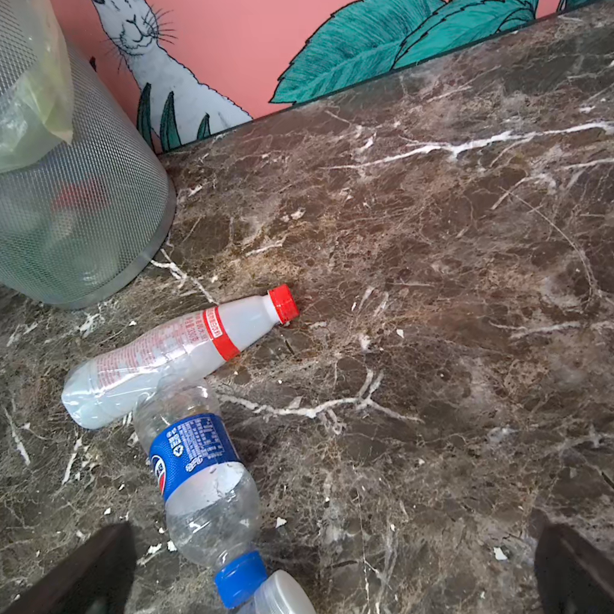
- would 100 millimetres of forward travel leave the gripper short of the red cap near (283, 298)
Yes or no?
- yes
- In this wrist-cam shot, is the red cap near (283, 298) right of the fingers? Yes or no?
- no
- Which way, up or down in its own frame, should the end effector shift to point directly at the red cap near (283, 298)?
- down
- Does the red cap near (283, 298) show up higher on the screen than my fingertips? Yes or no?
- yes
